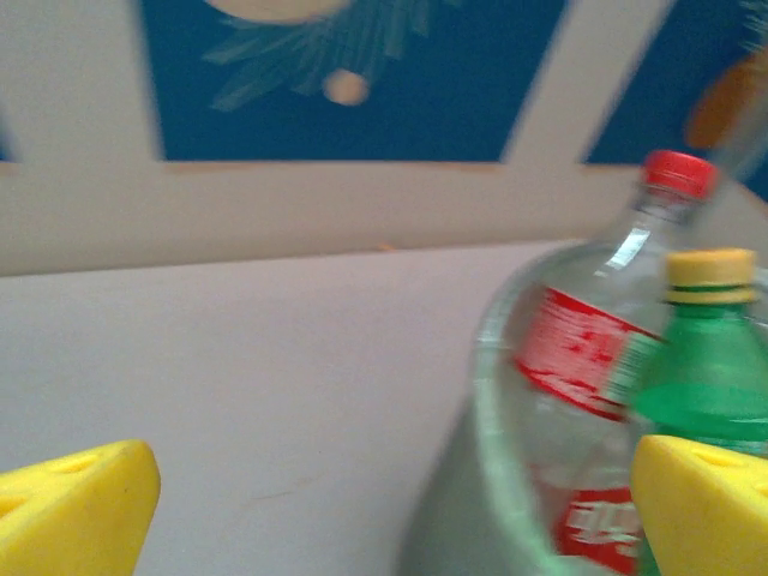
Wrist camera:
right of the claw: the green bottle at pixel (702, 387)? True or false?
True.

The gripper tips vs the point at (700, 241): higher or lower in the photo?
In the photo, the gripper tips appear lower than the point at (700, 241).

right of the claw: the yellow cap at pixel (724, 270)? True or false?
True.

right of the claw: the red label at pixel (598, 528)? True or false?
True.

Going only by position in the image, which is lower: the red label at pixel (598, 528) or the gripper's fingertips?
The red label at pixel (598, 528) is lower in the image.

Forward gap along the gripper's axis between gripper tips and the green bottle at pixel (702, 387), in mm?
74 millimetres along the approach axis.

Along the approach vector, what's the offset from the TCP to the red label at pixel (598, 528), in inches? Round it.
4 inches or so.

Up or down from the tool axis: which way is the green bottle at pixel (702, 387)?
Move the gripper down.

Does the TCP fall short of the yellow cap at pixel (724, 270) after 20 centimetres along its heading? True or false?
False.

